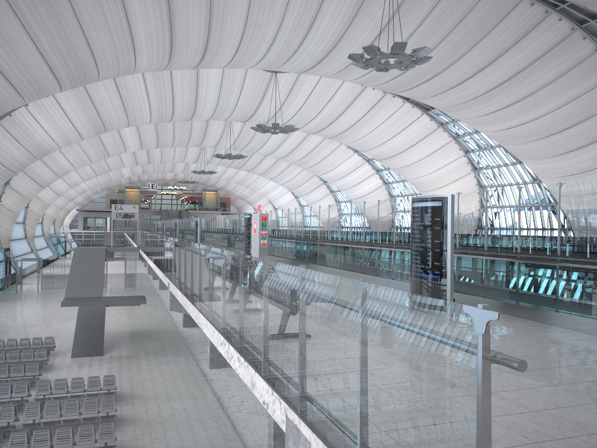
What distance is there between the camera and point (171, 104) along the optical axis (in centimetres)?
4480

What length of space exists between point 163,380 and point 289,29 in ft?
64.0

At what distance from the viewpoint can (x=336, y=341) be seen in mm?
3068

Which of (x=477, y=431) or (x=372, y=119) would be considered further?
(x=372, y=119)

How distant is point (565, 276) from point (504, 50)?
27954 millimetres

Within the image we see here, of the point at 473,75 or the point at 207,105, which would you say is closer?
the point at 473,75

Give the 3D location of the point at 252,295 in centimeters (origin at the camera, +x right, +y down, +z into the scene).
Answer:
(-45, 69, 499)

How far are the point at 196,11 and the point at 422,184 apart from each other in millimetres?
36835

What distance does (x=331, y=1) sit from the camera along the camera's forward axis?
27225 mm

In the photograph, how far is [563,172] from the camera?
39.7 metres

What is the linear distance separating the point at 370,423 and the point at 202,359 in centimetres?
2345

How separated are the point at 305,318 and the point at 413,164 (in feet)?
173

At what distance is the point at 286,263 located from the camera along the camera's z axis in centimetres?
1889

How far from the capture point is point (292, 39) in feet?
98.1

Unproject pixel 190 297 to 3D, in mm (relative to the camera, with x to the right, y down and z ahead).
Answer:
(-1895, 1289, 9107)

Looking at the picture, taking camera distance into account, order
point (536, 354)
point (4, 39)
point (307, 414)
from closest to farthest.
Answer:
point (307, 414) < point (536, 354) < point (4, 39)

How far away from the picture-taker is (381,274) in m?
12.3

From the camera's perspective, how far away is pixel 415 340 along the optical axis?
2.26 metres

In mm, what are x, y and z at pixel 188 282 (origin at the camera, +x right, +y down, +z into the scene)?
(-2004, 1058, 9427)

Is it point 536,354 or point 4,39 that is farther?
point 4,39

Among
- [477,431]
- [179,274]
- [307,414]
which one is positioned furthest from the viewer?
[179,274]

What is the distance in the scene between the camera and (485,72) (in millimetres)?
33142

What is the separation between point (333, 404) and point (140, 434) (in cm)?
1448
